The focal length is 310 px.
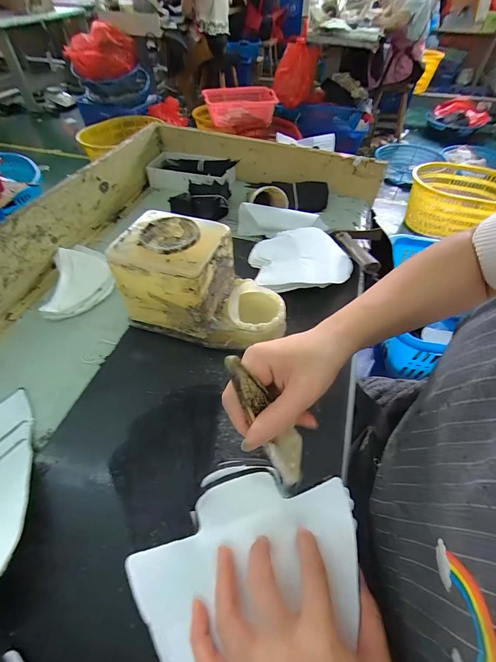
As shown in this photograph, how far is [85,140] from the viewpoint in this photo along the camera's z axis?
2242 mm

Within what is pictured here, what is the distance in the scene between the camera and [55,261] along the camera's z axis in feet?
1.76

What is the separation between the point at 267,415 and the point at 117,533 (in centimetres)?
18.3

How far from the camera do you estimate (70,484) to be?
11.64 inches

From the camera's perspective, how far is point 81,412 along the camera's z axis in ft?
1.14

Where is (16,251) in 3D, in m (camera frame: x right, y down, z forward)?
(-0.350, -0.119, 0.468)

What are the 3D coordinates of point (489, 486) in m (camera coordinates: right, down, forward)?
(0.119, 0.077, 0.153)

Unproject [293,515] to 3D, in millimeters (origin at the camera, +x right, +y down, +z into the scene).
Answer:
(38, 154, 259)

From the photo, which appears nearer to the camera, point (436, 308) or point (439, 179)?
point (436, 308)

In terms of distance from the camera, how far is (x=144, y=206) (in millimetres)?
701

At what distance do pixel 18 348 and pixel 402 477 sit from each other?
495 millimetres

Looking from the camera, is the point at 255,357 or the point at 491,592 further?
the point at 255,357

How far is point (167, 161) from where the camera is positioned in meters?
0.78

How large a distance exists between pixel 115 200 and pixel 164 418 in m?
0.54

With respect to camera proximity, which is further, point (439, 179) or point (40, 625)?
point (439, 179)

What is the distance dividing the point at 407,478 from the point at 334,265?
341 millimetres

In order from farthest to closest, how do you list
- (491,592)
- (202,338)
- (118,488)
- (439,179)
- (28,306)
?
(439,179), (28,306), (202,338), (118,488), (491,592)

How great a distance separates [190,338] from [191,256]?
0.11 meters

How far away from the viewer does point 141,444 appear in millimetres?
310

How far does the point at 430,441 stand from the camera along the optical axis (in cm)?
21.4

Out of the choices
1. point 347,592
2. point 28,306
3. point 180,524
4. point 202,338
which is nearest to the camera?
point 347,592

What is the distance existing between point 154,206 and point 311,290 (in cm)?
46.0

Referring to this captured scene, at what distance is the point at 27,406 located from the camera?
0.38 meters
